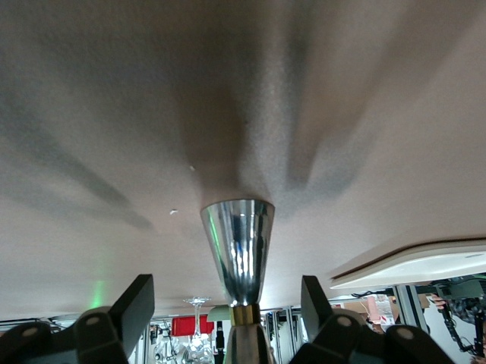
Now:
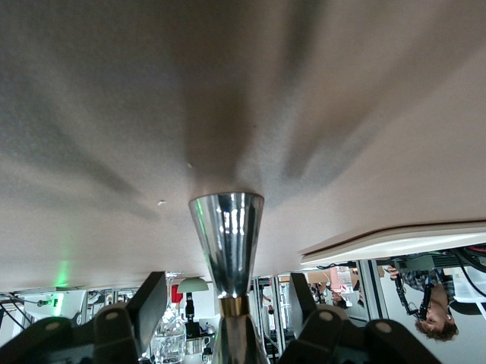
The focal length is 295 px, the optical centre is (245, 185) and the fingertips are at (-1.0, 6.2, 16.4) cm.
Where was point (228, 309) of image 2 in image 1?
[238, 317]
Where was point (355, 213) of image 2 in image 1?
[377, 225]
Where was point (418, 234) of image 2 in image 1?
[453, 250]
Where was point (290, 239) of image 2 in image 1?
[313, 257]
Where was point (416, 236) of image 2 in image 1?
[450, 253]
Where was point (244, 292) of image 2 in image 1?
[255, 301]
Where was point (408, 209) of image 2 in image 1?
[435, 220]
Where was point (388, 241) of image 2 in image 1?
[419, 258]
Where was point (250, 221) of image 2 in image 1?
[260, 229]
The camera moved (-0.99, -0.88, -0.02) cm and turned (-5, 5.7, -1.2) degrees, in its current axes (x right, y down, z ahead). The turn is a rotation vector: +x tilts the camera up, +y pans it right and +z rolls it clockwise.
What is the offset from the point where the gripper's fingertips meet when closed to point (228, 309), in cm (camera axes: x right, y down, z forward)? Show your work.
Same point in image 1: (238, 317)
Lens distortion: small
With the camera's turn undone = (238, 317) rotated by (5, -5.7, 1.2) degrees = (207, 288)
Disparity in x = 207 - 228 = -21 px
Pixels from centre = 207 - 245 = -38 px
Depth = (focal length * move right - pixels from centre * move ahead) / disparity = (295 * (-0.99) - (-38) * (-0.02)) / (-21) = (-292.05 - 0.76) / (-21) = -292.81 / (-21) = 13.9 cm
Right of the camera = (x - centre x) * depth / focal length = (228 - 245) * 13.9 / 295 = -0.8 cm
Down from the camera = (y - centre y) * depth / focal length = (309 - 185) * 13.9 / 295 = 5.8 cm
From the fingertips = (right, down, depth) - fingertips = (-0.8, 5.8, 13.9) - (-1.0, 6.2, 16.4) = (0.2, -0.4, -2.5) cm
If I closed now, would that point be between the fingertips? yes
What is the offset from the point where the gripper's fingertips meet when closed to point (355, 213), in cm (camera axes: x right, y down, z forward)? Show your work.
Same point in image 1: (377, 225)
Lens distortion: small
With the camera's turn undone = (377, 225) rotated by (5, -5.7, 1.2) degrees = (342, 200)
Disparity in x = 342 - 355 = -13 px
Pixels from centre = 342 - 245 = 97 px
Depth = (focal length * move right - pixels from centre * move ahead) / disparity = (295 * (-0.99) - 97 * (-0.02)) / (-13) = (-292.05 - (-1.94)) / (-13) = -290.11 / (-13) = 22.3 cm
Right of the camera = (x - centre x) * depth / focal length = (355 - 245) * 22.3 / 295 = 8.3 cm
Down from the camera = (y - centre y) * depth / focal length = (213 - 185) * 22.3 / 295 = 2.1 cm
From the fingertips = (right, down, depth) - fingertips = (8.3, 2.1, 22.3) - (-1.0, 6.2, 16.4) = (9.3, -4.1, 5.9) cm
If I closed now, would that point be between the fingertips? no
